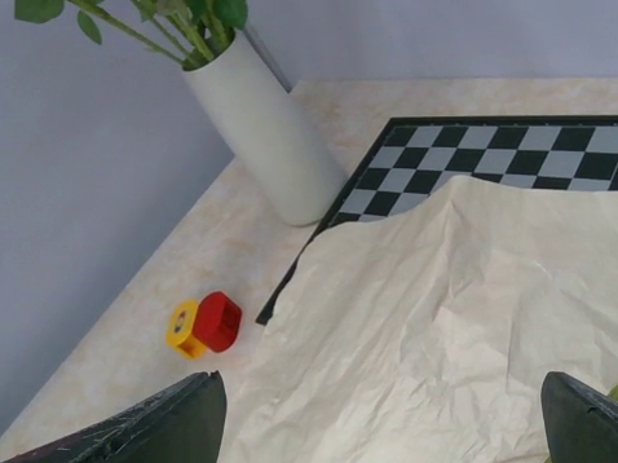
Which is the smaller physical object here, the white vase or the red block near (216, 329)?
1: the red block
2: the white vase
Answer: 1
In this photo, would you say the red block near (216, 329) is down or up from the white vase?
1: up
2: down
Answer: 2
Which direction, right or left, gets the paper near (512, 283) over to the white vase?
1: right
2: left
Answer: 2
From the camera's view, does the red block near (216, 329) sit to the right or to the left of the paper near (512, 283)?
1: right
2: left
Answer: 2
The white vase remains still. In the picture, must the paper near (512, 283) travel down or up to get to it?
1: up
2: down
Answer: 1
